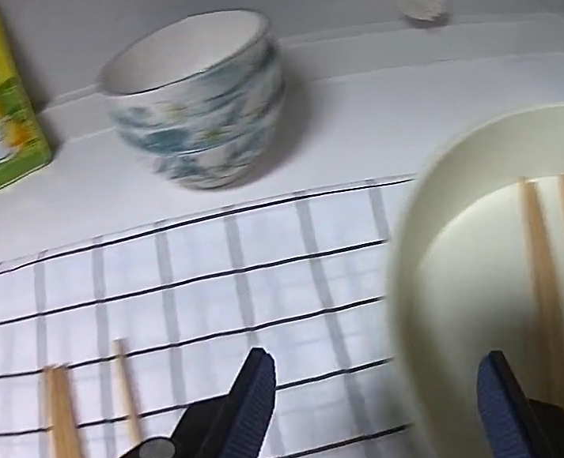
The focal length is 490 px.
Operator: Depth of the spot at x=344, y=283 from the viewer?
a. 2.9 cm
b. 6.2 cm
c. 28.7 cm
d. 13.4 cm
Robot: c
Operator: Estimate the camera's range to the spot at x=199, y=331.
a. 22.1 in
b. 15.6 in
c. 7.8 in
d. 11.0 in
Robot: d
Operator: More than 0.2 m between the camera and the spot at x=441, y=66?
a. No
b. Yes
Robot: b
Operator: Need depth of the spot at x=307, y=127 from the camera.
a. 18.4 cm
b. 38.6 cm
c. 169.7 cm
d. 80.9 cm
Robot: b
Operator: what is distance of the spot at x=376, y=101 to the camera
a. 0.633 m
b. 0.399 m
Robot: b
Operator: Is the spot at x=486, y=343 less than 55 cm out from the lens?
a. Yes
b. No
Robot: a
